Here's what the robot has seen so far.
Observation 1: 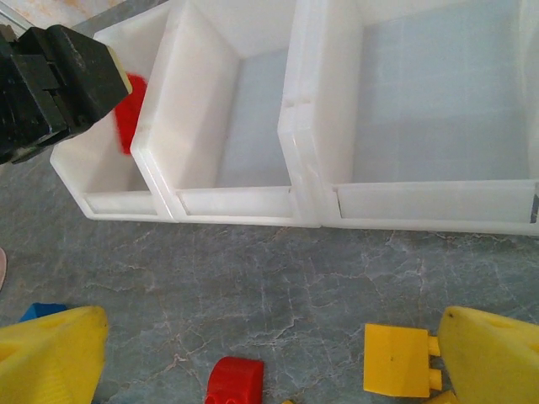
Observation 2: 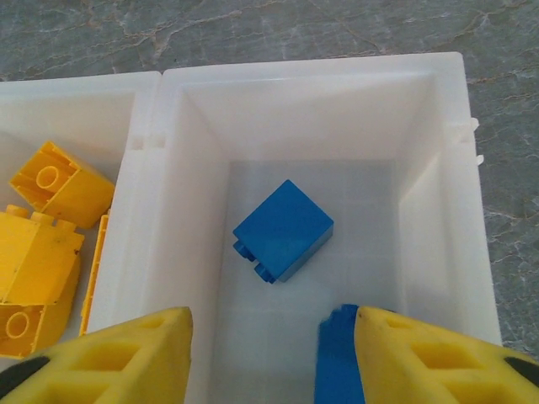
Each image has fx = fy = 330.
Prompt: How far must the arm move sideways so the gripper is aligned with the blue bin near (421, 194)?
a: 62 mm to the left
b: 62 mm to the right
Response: b

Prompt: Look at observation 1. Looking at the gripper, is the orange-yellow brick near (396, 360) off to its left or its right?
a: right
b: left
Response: a

